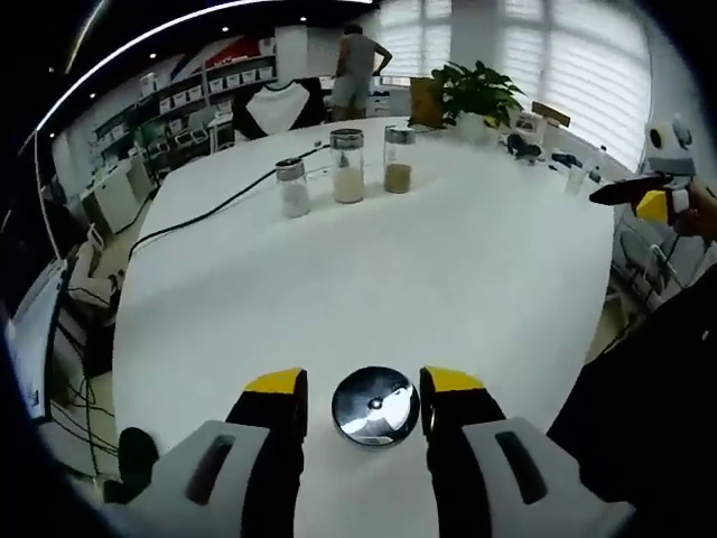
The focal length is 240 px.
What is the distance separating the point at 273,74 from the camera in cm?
313.3

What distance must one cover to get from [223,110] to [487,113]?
3.896 metres

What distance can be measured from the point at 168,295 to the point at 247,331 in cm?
15.9

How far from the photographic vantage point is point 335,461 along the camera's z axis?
0.447 feet

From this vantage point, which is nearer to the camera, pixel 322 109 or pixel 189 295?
pixel 189 295

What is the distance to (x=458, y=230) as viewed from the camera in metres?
0.347

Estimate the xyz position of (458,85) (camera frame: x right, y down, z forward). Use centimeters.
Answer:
(35.2, -68.9, 65.2)

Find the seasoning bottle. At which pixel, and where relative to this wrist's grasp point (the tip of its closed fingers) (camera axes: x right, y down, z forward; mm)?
[376,405], offset (7, 14, -28)

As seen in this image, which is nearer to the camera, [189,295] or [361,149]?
[189,295]

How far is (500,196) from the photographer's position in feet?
1.464

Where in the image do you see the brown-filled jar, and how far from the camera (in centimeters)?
(397, 159), 38.2 centimeters

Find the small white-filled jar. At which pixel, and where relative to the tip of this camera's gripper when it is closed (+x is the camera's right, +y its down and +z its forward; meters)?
(291,186), offset (-0.111, -0.172, 0.209)

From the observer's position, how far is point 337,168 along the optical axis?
0.356 metres

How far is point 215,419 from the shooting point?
14.7 centimetres

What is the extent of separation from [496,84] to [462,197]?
696 mm

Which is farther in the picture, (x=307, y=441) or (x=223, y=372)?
(x=223, y=372)

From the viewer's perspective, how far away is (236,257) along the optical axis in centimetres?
30.1

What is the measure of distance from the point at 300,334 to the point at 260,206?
286mm

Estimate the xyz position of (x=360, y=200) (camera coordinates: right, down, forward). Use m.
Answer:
(-0.011, -0.117, 0.403)

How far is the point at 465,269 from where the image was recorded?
28.5cm
